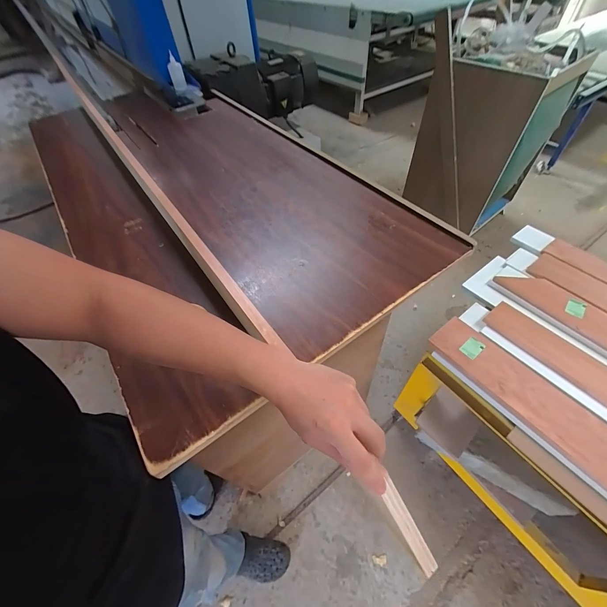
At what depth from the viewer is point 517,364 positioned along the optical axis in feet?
2.356

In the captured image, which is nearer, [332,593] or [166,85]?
[332,593]

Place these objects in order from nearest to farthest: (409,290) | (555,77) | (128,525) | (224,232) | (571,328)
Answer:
(128,525) → (409,290) → (224,232) → (571,328) → (555,77)

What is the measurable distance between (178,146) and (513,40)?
70.72 inches

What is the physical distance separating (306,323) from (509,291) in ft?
2.281

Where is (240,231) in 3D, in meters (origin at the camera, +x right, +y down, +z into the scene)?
(-0.148, -0.170, 0.689)

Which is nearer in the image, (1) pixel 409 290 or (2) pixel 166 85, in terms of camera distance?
(1) pixel 409 290

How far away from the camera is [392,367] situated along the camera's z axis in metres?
1.425

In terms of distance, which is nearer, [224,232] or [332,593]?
[224,232]

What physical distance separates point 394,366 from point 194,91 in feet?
5.186

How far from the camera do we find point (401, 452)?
1230 millimetres

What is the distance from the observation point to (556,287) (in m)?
0.831

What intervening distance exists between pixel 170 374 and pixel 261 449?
1.390 ft

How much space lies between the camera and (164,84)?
129.5 centimetres

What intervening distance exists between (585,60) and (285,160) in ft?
5.189

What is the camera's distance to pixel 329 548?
1.031 metres

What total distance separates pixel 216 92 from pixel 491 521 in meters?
2.086

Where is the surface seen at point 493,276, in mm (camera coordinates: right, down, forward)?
(593, -84, 908)

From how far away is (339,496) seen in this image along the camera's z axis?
1120 millimetres

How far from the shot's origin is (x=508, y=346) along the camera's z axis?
756mm

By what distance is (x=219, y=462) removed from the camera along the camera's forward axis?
0.669 meters

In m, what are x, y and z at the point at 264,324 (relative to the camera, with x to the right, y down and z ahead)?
(-0.053, 0.029, 0.395)

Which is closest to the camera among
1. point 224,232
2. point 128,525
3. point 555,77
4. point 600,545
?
point 128,525
